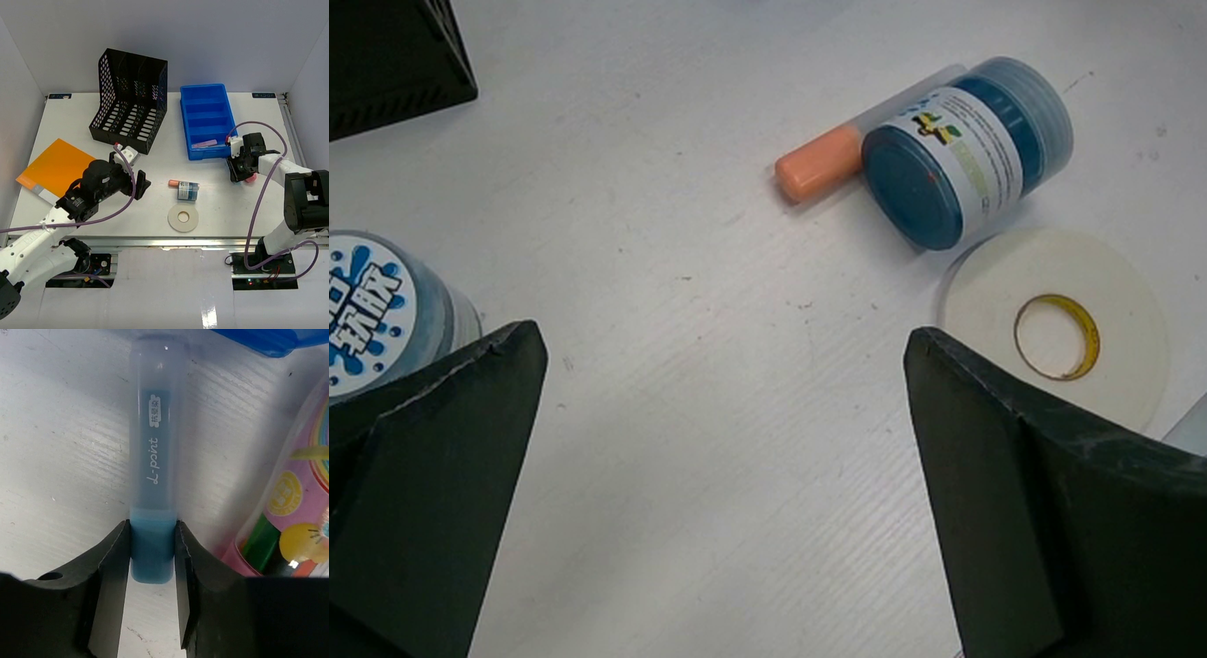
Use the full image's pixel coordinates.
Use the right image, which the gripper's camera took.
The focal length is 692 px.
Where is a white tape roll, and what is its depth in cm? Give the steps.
Location: (1111, 309)
Opposite edges: (959, 261), (1168, 360)
Apparent span = √((1168 - 959)² + (360 - 261)²) = 231 px
True span ≈ 11.0 cm
Distance from the camera = focal length × true span / apparent span = 692 × 11.0 / 231 = 33.0 cm
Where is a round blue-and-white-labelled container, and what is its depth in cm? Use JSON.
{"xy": [330, 318], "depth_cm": 24.0}
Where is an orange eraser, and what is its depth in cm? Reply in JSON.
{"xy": [815, 165], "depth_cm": 32.8}
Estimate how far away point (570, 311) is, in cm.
31.8
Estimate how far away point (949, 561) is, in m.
0.118
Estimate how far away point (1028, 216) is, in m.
0.349
